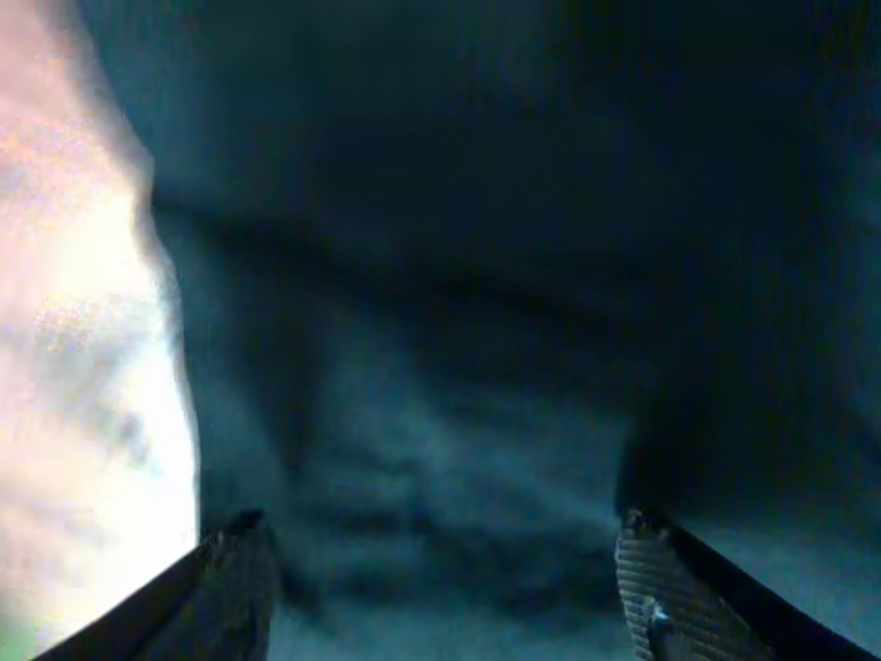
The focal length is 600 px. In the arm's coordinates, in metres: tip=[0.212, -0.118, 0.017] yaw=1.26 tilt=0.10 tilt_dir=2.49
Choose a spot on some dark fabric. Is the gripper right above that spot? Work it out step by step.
Dark fabric: at (575, 235)
Spot straight below the gripper: (444, 485)
Error right in the image ≈ 0.022 m
Error up in the image ≈ 0.046 m
Image right, in the arm's axes = (cos(yaw), sin(yaw)) = (cos(1.26), sin(1.26)) = (0.306, 0.952)
Image up, in the arm's axes = (-sin(yaw), cos(yaw)) = (-0.952, 0.306)
Move = error right · image right + error up · image up = 0.022 · (0.306, 0.952) + 0.046 · (-0.952, 0.306) = (-0.037, 0.035) m
New position = tip + move = (0.212, -0.118) + (-0.037, 0.035) = (0.175, -0.083) m
Length of the move = √((-0.037)² + 0.035²) = 0.051 m
Lined up (within 0.02 m)? 0.051 ≥ 0.02, so no
